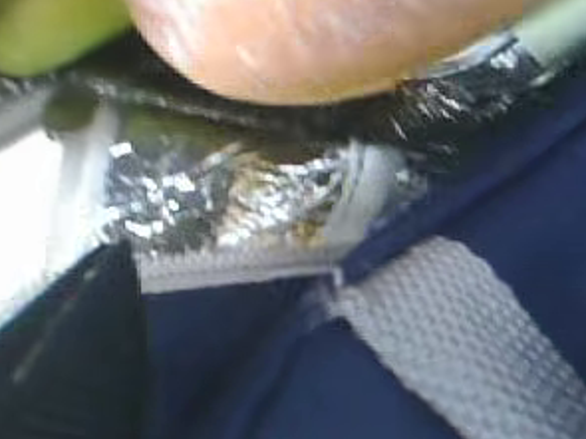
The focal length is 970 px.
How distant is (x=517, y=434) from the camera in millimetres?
110

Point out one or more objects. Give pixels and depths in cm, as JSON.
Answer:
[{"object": "grey handle", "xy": [493, 402], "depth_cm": 11.1}]

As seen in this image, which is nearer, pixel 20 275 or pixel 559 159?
pixel 559 159

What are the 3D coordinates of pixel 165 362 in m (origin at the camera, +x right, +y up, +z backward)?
(-0.015, -0.016, -0.120)

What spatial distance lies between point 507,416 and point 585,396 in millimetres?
10

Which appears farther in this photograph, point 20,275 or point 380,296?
point 20,275

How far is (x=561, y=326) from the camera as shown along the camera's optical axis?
118 millimetres

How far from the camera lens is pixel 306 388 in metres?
0.113

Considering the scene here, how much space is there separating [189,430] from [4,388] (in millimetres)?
28

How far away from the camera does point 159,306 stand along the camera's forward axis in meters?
0.122

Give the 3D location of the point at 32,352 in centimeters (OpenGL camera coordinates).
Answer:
(-2.3, -1.2, -9.5)

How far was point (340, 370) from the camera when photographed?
0.115 meters

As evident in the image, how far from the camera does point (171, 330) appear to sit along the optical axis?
0.398 ft

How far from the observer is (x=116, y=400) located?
0.364 feet

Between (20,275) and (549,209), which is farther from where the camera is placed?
(20,275)

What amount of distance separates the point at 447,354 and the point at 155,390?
0.110ft

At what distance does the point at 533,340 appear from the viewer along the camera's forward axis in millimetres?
116

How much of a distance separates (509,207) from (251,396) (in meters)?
0.040
